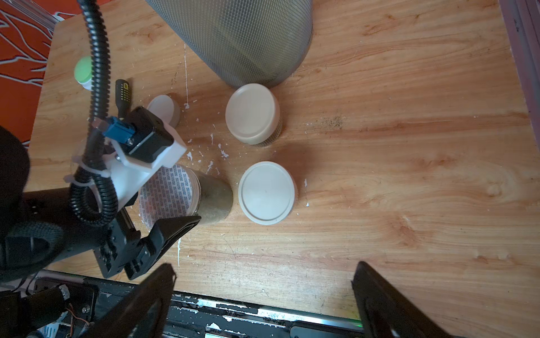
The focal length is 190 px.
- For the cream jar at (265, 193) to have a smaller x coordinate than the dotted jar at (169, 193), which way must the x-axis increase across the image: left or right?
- Left
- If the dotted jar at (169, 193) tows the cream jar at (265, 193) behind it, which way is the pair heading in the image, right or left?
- Left
